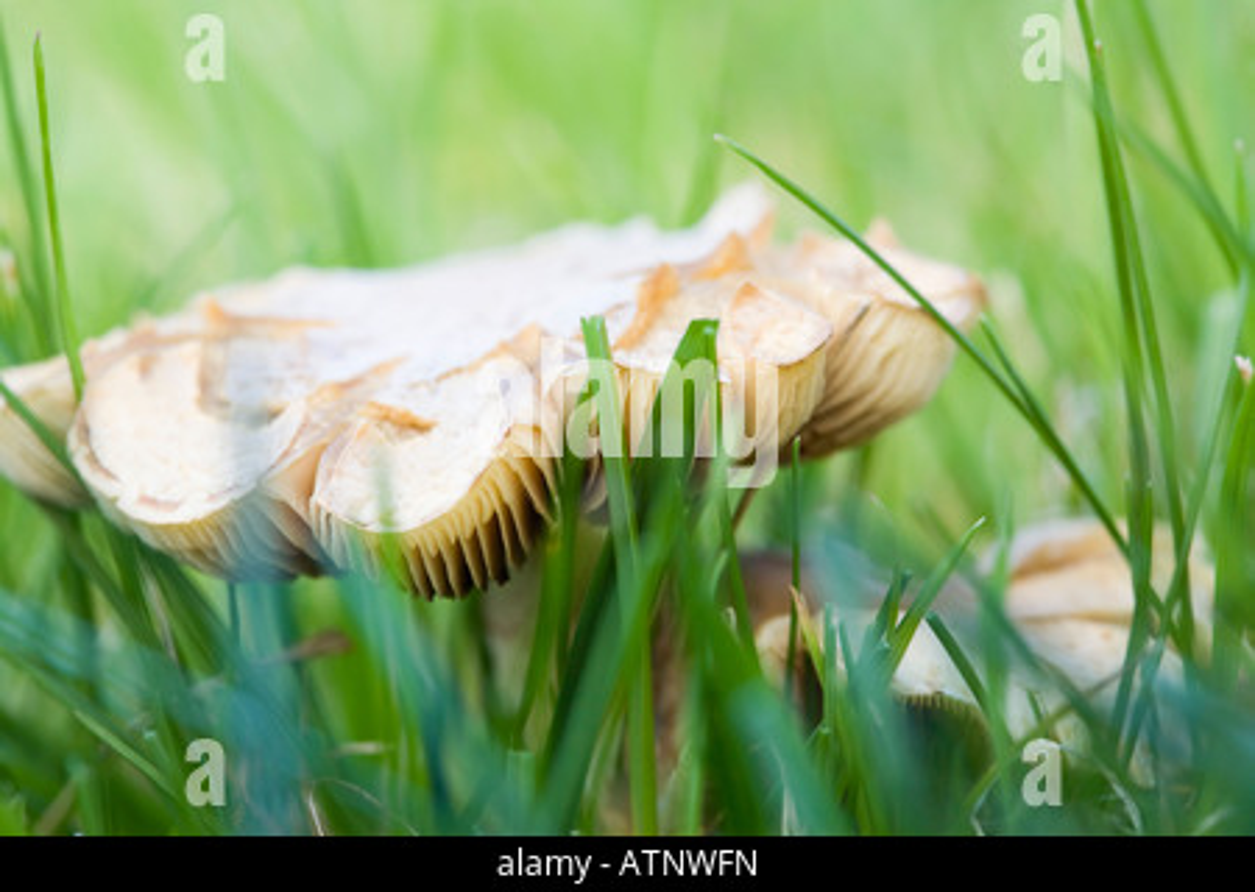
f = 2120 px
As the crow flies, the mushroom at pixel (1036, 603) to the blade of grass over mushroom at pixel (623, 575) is 4.8 cm.
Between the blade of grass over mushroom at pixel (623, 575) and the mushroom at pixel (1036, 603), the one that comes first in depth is the blade of grass over mushroom.
